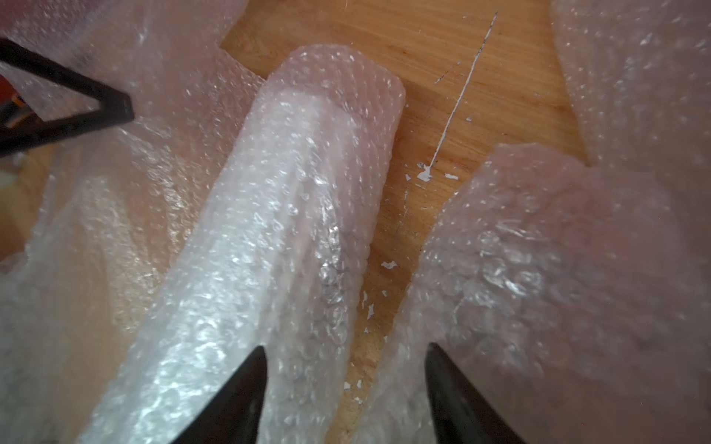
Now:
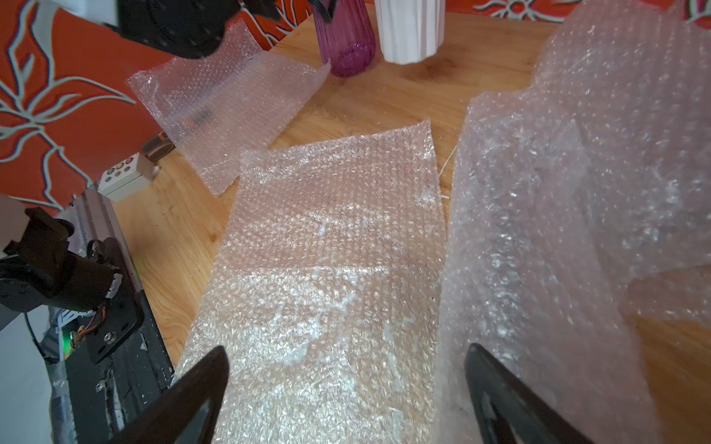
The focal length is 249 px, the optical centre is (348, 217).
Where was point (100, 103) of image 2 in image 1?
out of view
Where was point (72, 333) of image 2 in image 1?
out of view
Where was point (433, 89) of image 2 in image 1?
out of view
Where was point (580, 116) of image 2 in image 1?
out of view
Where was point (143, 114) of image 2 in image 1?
out of view
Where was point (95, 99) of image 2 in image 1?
out of view
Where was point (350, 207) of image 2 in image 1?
hidden
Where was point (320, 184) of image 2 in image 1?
hidden
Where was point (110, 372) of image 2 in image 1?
out of view
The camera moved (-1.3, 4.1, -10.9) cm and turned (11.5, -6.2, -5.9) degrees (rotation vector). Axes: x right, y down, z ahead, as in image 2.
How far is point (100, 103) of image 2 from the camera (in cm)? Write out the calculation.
In image 1: out of view, so can't triangulate
Depth by eye ~ 50.7 cm
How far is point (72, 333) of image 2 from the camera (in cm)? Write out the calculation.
In image 1: out of view, so can't triangulate
Depth by eye ~ 35.9 cm
